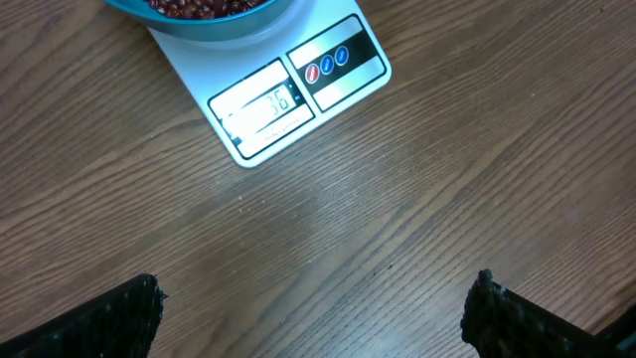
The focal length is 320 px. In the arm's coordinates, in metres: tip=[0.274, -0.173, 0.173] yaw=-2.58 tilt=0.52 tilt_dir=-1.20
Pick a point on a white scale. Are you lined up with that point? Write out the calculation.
White scale: at (272, 81)
Spot straight below the gripper: (294, 229)
Error right in the picture ≈ -0.019 m
Error up in the picture ≈ 0.120 m
Picture right, in the arm's axes = (cos(yaw), sin(yaw)) = (cos(-2.58), sin(-2.58)) = (-0.846, -0.533)
Picture up, in the arm's axes = (-sin(yaw), cos(yaw)) = (0.533, -0.846)
Move = error right · picture right + error up · picture up = -0.019 · (-0.846, -0.533) + 0.120 · (0.533, -0.846) = (0.080, -0.091) m
New position = tip + move = (0.274, -0.173) + (0.080, -0.091) = (0.354, -0.264) m
Distance to move = √(0.080² + (-0.091)²) = 0.121 m
Lined up (within 0.02 m)? 0.121 ≥ 0.02, so no
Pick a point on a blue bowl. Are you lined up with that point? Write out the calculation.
Blue bowl: at (193, 26)
Spot straight below the gripper: (294, 229)
Error right in the picture ≈ -0.062 m
Error up in the picture ≈ 0.124 m
Picture right, in the arm's axes = (cos(yaw), sin(yaw)) = (cos(-2.58), sin(-2.58)) = (-0.846, -0.533)
Picture up, in the arm's axes = (-sin(yaw), cos(yaw)) = (0.533, -0.846)
Move = error right · picture right + error up · picture up = -0.062 · (-0.846, -0.533) + 0.124 · (0.533, -0.846) = (0.119, -0.072) m
New position = tip + move = (0.274, -0.173) + (0.119, -0.072) = (0.393, -0.245) m
Distance to move = √(0.119² + (-0.072)²) = 0.139 m
Lined up (within 0.02 m)? 0.139 ≥ 0.02, so no
